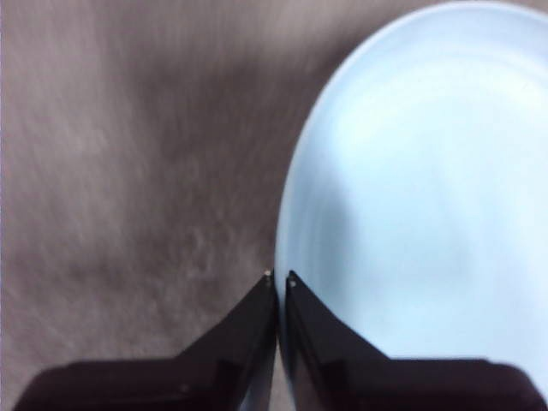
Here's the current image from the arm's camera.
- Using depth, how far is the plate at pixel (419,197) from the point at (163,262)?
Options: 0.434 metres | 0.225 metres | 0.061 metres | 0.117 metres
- 0.117 metres
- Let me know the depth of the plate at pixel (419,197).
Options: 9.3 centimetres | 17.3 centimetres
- 17.3 centimetres
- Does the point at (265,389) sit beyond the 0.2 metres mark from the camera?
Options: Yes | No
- No
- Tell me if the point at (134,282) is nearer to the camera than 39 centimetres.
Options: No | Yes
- Yes
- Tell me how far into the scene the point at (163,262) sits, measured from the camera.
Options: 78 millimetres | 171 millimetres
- 171 millimetres
